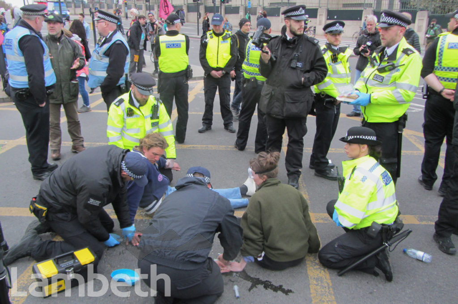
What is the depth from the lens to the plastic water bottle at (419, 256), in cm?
345.5
